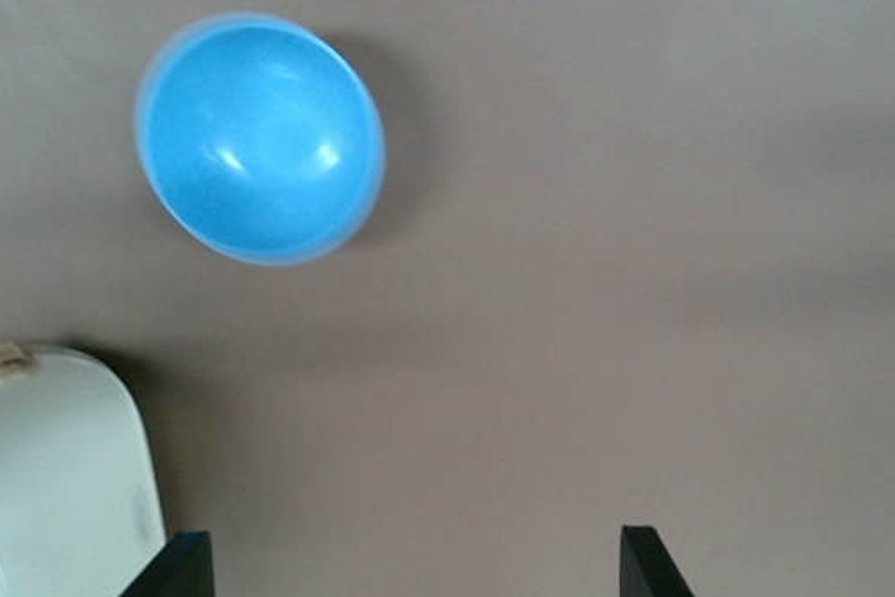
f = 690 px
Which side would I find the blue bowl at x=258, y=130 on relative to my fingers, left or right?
left
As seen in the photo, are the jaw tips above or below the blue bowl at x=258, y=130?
below
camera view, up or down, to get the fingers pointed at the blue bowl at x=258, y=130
up
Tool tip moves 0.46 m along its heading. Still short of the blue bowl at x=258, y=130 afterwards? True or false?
false
